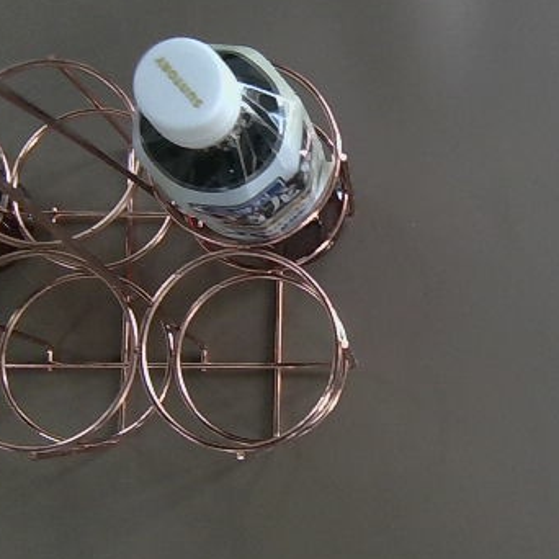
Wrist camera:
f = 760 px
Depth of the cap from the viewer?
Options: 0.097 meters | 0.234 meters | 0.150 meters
0.234 meters

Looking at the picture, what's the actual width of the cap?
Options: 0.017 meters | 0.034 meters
0.034 meters

